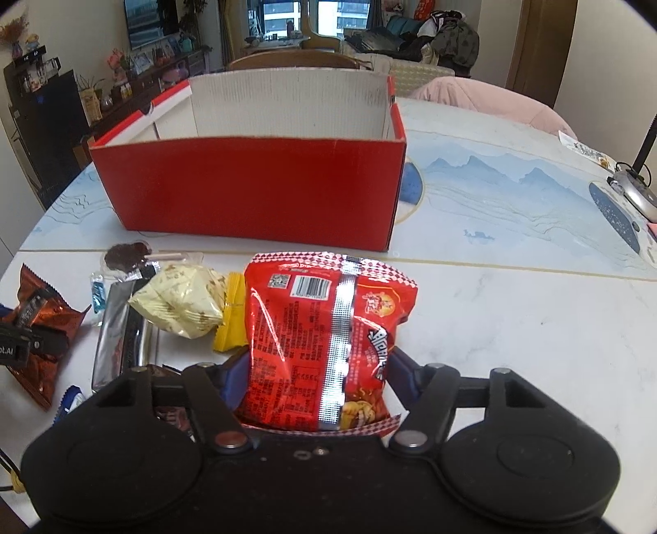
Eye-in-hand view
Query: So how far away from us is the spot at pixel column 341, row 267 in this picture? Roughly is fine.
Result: approximately 15 centimeters
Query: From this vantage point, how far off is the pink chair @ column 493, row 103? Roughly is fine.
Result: approximately 63 centimeters
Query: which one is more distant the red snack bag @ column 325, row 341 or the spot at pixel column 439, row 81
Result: the spot at pixel column 439, row 81
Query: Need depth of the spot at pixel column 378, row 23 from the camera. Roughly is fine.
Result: approximately 331 centimeters
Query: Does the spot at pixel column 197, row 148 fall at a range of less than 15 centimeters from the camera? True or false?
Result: false
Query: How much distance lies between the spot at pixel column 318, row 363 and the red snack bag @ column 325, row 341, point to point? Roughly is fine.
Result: approximately 1 centimeter
